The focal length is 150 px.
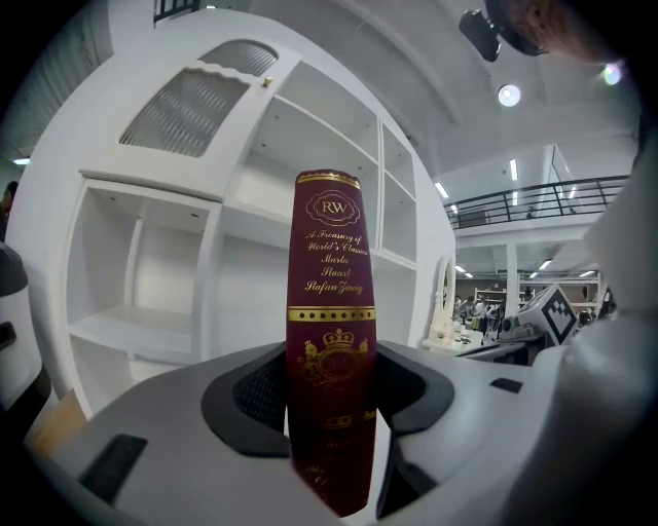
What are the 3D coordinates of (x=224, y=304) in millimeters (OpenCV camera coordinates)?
(-332, 129, 435)

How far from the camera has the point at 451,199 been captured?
427.5 centimetres

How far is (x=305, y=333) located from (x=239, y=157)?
0.307 m

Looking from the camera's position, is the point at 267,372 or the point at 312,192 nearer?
the point at 267,372

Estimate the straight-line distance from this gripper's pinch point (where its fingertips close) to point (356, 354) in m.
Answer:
0.032

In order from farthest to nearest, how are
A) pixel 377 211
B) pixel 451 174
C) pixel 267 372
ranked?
pixel 451 174
pixel 377 211
pixel 267 372

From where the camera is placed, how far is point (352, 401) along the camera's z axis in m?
0.075

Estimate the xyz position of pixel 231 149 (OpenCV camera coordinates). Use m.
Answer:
(-0.170, -0.203, 0.210)

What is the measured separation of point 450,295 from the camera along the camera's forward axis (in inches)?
62.92

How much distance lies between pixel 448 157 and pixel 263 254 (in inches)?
233.59

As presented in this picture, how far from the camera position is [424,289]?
3.745 feet

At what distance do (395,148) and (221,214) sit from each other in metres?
0.853

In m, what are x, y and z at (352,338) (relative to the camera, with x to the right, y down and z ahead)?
(0.013, 0.041, 0.080)

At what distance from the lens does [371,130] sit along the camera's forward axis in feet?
1.751

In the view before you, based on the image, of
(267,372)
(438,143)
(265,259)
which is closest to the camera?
(267,372)

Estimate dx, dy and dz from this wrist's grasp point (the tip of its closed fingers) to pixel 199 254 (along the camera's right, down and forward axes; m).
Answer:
(-0.203, -0.069, 0.086)

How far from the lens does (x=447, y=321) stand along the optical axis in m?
1.392

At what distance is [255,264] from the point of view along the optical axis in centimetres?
49.9

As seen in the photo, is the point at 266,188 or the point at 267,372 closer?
the point at 267,372

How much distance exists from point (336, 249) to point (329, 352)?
0.195ft

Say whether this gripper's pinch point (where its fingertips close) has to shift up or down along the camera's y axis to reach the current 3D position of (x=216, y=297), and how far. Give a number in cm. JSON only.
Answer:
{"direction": "down", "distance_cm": 5.0}

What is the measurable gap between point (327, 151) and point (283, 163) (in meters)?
0.185

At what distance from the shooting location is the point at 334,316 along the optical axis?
82mm

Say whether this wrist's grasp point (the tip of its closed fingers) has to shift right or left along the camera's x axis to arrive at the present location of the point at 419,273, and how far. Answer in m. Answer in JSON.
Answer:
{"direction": "right", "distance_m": 0.696}

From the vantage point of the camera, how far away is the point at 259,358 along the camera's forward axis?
74 mm

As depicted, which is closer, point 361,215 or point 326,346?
point 326,346

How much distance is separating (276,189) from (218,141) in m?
0.326
